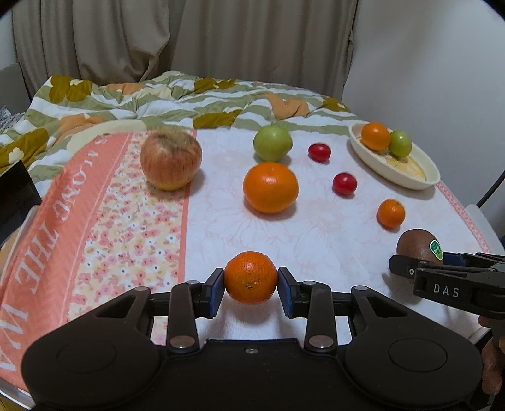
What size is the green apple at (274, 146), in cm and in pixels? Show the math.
Physical span ≈ 5.0 cm
Endpoints: (258, 130), (284, 156)
Span in pixels = √((284 − 258)² + (156 − 130)²) = 37 px
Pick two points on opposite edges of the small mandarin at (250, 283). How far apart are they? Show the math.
Physical span ≈ 3.3 cm
Endpoints: (250, 251), (250, 303)
Span in pixels = 303 − 251 = 52 px
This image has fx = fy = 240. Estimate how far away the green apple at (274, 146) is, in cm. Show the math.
Distance = focal length × physical span ÷ span in pixels = 240 × 5.0 ÷ 37 = 32.4 cm
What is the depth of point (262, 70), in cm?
126.8
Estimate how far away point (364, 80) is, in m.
1.066
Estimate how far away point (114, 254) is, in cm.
19.7
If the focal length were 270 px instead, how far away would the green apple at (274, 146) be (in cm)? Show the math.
Distance = focal length × physical span ÷ span in pixels = 270 × 5.0 ÷ 37 = 36.5 cm
